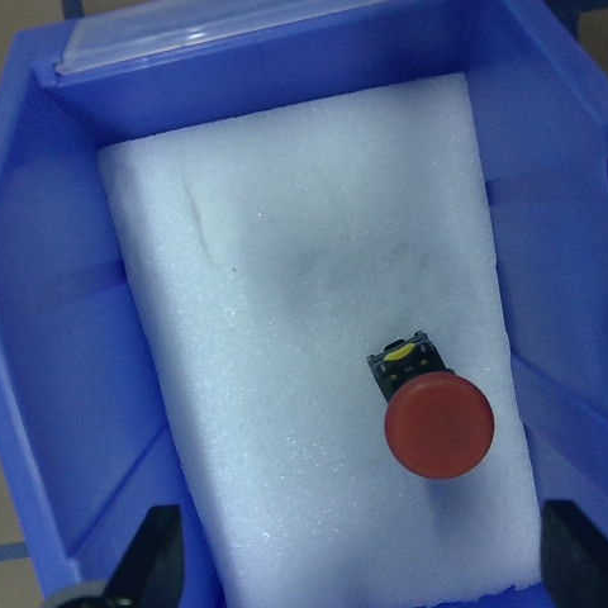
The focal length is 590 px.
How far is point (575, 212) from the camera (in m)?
0.187
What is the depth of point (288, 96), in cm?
25.7
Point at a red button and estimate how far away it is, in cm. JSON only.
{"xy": [437, 422], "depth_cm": 20.2}
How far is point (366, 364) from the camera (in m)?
0.277
